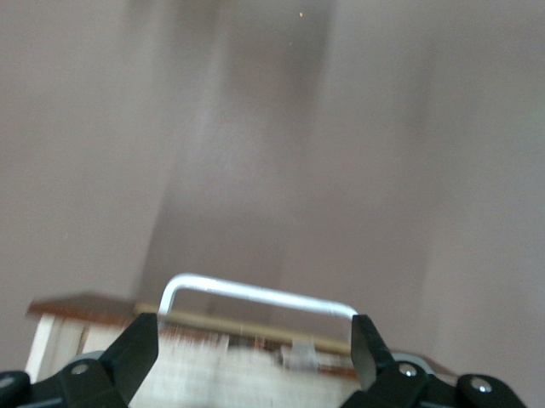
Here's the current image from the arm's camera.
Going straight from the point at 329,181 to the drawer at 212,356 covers 10.6 inches.
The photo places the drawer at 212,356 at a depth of 9.8 inches.
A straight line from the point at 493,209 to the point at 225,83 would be 15.9 inches long.
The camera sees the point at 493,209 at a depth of 17.6 inches.
